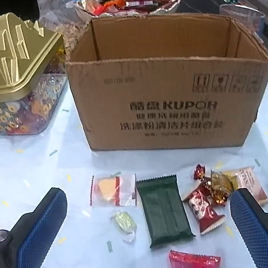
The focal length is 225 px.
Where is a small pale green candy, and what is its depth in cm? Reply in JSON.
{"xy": [123, 222], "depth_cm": 24.4}
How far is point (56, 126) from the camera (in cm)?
36.5
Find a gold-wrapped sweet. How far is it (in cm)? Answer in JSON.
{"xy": [220, 184], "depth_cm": 25.3}
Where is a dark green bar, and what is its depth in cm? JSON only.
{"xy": [164, 211], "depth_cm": 25.2}
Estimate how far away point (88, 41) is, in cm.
30.5
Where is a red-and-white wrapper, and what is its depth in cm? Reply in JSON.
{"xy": [202, 207], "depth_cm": 24.3}
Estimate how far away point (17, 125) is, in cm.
34.0
